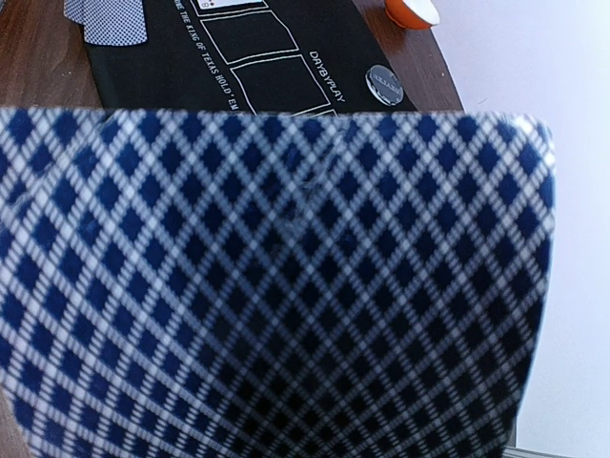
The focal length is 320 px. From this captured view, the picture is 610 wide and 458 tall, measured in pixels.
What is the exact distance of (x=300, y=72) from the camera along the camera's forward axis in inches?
13.04

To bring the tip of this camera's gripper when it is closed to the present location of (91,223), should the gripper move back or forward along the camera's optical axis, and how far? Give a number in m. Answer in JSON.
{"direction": "back", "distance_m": 0.056}

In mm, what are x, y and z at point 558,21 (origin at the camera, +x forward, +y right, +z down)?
(356, 423, -349)

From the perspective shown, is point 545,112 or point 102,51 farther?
point 545,112

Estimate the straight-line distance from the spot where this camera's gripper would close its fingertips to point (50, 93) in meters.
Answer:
0.300

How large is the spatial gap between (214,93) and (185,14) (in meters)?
0.109

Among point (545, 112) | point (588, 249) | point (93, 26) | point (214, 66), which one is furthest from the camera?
point (545, 112)

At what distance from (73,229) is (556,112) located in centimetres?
59.5

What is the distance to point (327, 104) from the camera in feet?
1.114

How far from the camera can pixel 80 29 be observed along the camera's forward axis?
21.3 cm

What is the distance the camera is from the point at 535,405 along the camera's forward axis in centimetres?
41.2

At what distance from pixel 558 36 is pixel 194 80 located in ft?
1.855

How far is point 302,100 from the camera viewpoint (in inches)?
12.72

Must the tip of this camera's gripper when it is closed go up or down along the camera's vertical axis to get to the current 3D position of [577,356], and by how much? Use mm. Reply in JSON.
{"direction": "down", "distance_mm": 155}

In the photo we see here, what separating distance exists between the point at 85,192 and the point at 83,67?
0.943ft

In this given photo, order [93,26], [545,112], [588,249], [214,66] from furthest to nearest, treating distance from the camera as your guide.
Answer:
[545,112]
[588,249]
[214,66]
[93,26]

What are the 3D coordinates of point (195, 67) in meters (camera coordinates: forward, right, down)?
(0.268, -0.107, -0.151)

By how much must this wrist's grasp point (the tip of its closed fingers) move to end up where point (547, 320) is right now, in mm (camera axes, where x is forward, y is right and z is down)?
(326, 392, 99)

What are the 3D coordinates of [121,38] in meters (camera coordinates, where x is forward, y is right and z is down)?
(0.224, -0.170, -0.171)

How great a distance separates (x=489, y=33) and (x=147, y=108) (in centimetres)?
59.6

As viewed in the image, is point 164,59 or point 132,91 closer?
point 132,91

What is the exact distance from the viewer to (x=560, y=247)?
40.8cm

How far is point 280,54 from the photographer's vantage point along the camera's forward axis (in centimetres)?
32.3

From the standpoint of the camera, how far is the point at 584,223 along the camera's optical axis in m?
0.374

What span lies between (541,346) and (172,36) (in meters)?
0.672

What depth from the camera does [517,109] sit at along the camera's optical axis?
456 mm

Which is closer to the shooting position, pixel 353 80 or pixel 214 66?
pixel 214 66
